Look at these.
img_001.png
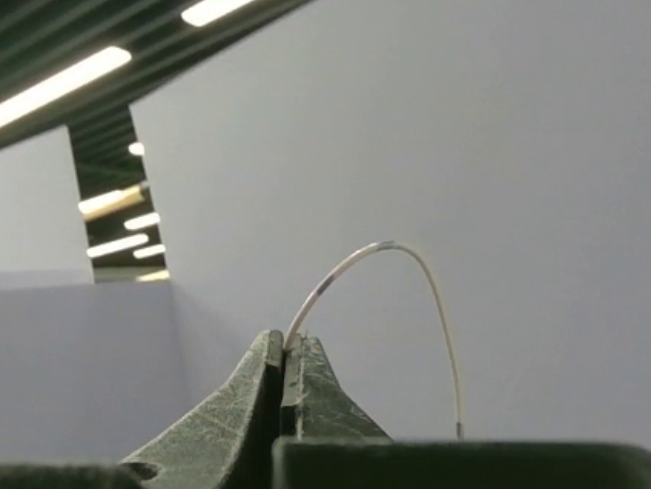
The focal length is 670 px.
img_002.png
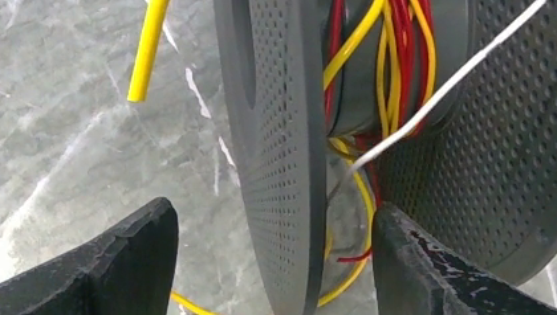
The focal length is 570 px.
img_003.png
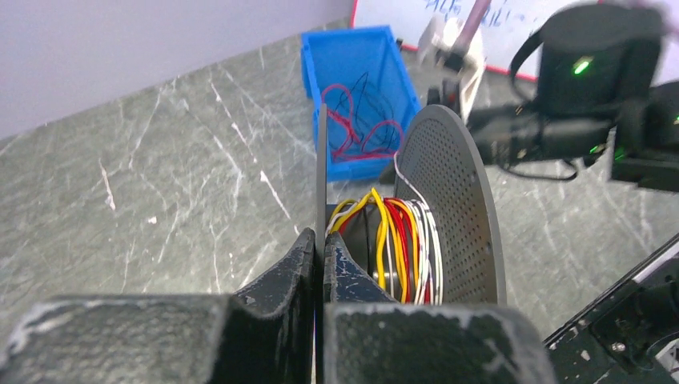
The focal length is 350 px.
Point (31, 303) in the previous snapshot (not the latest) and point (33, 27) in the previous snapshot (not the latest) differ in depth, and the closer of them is point (31, 303) in the previous snapshot (not the latest).
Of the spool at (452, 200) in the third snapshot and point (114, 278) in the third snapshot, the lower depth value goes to the spool at (452, 200) in the third snapshot.
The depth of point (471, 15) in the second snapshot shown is 16 centimeters.
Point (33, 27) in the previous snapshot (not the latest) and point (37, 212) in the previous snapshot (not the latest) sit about 10 centimeters from each other.
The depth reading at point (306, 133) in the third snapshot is 61 centimeters.
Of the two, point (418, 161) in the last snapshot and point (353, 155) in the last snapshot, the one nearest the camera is point (418, 161) in the last snapshot.
